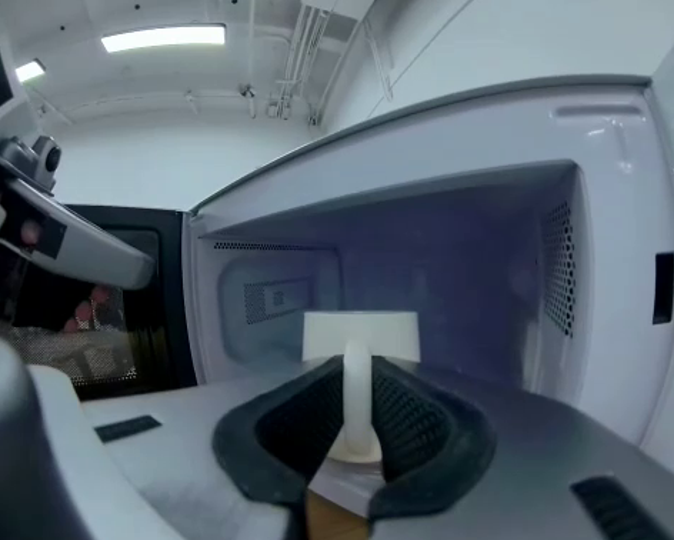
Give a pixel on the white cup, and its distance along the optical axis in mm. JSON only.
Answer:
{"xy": [360, 336], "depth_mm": 120}

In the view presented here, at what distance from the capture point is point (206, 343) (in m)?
0.213

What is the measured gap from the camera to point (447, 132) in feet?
0.200

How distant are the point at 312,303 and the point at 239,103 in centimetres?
312.3

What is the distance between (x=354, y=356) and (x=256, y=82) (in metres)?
3.055

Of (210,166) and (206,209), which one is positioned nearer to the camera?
(206,209)

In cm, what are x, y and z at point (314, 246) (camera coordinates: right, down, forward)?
(-3.6, -3.8, 34.8)

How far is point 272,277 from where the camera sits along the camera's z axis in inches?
11.94

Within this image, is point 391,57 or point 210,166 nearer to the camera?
point 391,57

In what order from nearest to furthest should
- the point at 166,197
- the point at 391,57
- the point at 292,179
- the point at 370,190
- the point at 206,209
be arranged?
the point at 370,190
the point at 292,179
the point at 206,209
the point at 391,57
the point at 166,197

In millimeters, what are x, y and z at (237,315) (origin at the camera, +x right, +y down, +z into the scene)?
(-120, 55, 254)

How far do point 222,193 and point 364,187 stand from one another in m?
0.132

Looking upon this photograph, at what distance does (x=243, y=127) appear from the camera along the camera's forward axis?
95.01 inches

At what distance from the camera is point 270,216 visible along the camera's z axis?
125 mm

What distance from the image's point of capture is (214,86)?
189.2 centimetres

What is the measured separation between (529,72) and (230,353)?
3.417 ft

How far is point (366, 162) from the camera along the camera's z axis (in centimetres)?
8.2

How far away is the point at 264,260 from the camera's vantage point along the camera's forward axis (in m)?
0.282
